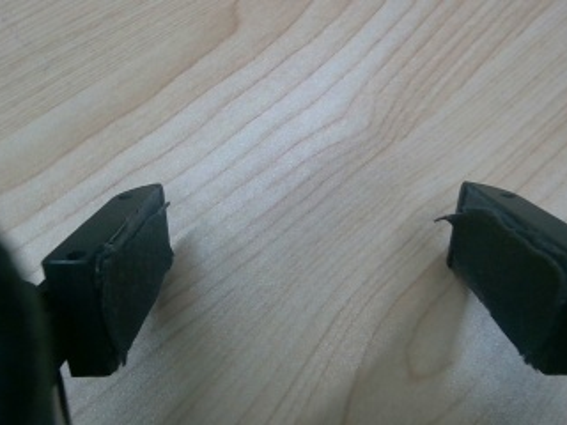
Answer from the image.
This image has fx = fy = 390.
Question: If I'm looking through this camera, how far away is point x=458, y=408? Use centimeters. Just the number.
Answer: 11.1

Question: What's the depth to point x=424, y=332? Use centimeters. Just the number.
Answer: 11.7

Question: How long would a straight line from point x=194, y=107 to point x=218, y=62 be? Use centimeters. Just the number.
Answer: 2.1

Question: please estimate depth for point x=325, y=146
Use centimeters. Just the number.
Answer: 13.0

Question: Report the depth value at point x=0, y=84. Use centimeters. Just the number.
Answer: 13.9

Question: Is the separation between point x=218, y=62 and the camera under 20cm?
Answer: Yes.

